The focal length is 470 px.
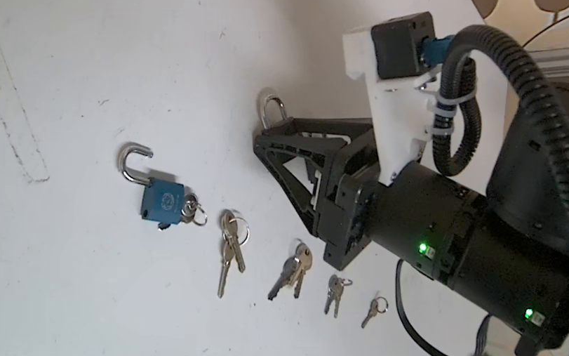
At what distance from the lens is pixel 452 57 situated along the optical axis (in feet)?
0.809

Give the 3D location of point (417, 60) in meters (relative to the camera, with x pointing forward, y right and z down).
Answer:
(0.269, 0.073, -0.063)

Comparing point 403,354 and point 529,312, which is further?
point 403,354

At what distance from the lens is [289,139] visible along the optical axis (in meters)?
0.338

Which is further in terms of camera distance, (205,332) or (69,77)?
(205,332)

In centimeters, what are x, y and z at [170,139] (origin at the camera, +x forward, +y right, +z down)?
(30.2, -7.6, -2.5)

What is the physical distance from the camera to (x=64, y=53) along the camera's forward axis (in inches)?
9.43

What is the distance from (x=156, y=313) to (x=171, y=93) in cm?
13.1

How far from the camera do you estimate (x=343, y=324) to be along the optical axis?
0.477 meters

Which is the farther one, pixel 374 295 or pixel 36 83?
pixel 374 295

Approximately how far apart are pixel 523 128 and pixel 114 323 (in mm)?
241

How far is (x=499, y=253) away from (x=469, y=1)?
0.565 metres

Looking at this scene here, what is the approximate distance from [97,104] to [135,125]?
0.028 metres

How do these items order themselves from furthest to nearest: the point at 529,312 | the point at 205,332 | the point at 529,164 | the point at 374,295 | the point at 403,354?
1. the point at 403,354
2. the point at 374,295
3. the point at 205,332
4. the point at 529,312
5. the point at 529,164

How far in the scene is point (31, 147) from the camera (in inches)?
9.07

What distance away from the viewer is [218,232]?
1.116 ft

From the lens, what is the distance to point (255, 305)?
37.6 centimetres

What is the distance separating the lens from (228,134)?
0.343 meters

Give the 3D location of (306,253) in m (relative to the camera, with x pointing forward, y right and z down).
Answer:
(0.421, 0.015, 0.058)

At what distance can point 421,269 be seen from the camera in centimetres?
30.4

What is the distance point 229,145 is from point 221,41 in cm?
7.2

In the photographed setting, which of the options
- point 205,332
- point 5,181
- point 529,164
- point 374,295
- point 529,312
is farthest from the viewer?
point 374,295

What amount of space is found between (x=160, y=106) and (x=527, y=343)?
24.2 cm
